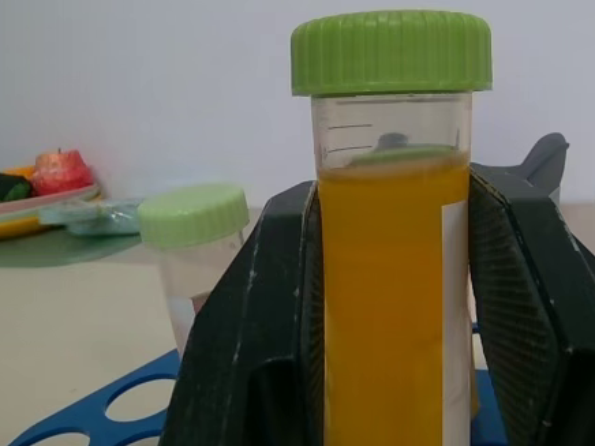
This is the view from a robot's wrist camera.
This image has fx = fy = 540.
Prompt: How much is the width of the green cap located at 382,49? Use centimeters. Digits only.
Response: 1.1

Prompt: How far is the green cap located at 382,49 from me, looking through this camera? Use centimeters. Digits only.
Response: 7.7

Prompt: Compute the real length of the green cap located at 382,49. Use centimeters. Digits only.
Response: 3.1

